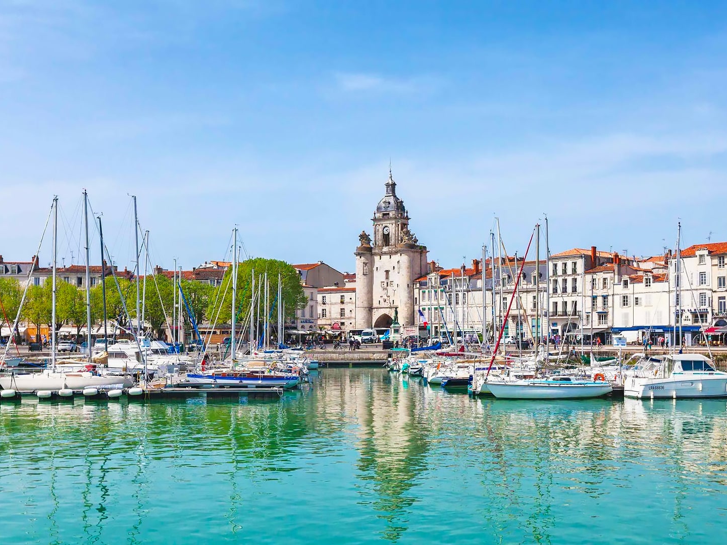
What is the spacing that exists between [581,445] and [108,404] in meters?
21.9

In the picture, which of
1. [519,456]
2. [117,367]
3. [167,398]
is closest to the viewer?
[519,456]

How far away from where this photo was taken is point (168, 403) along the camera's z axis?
4079 cm

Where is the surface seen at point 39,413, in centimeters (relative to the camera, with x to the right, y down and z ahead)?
(-1309, 570, 3714)

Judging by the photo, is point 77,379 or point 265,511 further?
point 77,379

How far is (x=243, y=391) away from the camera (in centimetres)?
4247

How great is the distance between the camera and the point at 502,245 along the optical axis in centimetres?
5975

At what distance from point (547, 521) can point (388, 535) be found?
136 inches

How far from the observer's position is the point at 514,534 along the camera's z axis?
1792cm

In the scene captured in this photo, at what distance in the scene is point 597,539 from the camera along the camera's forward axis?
17.3 meters

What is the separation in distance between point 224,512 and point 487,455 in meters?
9.33

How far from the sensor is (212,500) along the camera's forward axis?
20795 millimetres

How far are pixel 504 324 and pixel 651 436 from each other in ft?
39.2

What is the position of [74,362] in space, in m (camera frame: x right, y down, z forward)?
(-15.02, 4.70, 47.83)

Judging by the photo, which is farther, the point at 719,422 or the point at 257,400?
the point at 257,400

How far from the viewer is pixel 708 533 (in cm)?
1761

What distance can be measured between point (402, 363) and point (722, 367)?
2458cm

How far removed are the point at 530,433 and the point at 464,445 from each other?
12.3 feet

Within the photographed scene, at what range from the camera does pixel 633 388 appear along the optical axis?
4180cm

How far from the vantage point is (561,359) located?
5936 centimetres

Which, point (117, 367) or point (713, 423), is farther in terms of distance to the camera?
point (117, 367)

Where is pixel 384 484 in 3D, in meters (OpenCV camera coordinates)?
(0.52, 5.25, 22.40)

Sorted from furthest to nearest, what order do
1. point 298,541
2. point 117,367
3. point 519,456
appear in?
1. point 117,367
2. point 519,456
3. point 298,541
